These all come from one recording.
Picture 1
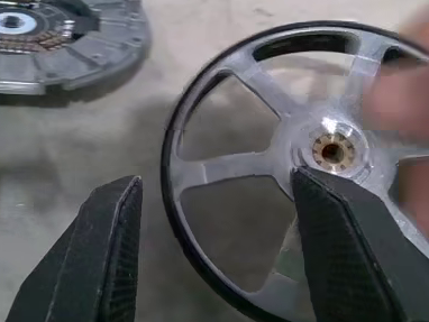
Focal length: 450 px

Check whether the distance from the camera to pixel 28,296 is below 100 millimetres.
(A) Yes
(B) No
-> A
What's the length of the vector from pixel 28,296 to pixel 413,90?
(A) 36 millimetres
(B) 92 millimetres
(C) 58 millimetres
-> B
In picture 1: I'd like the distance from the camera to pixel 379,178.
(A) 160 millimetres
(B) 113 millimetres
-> B
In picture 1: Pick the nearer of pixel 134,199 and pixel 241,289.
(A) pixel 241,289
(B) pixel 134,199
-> B
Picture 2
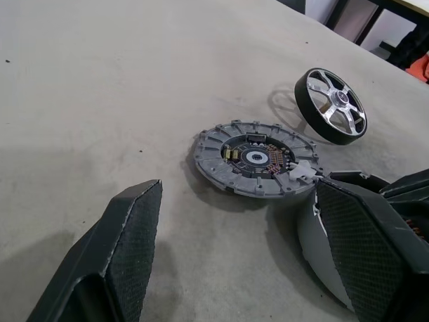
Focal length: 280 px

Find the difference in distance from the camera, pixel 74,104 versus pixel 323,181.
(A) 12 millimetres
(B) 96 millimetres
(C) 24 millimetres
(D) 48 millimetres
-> B
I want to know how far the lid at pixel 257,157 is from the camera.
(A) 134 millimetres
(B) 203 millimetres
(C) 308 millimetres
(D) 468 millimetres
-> B
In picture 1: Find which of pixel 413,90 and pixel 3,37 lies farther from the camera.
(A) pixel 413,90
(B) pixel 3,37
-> B
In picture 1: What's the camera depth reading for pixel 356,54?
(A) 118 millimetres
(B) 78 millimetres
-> A
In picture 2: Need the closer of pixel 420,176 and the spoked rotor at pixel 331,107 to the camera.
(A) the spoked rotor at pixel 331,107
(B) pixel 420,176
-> B
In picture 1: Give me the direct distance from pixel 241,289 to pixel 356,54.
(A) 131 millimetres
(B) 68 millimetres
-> B
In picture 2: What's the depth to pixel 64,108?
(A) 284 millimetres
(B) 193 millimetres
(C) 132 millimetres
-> B
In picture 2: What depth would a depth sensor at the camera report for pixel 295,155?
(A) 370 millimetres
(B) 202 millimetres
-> B
